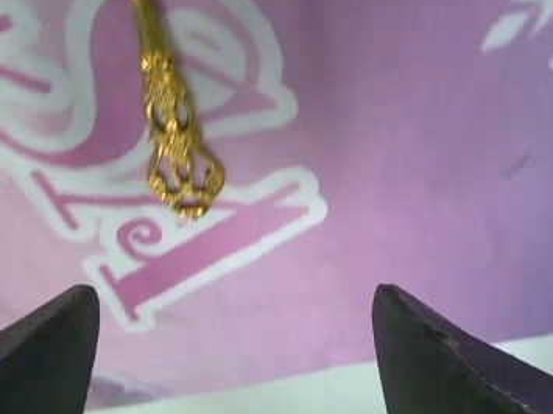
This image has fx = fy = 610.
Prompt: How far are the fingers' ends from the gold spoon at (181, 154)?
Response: 39 millimetres

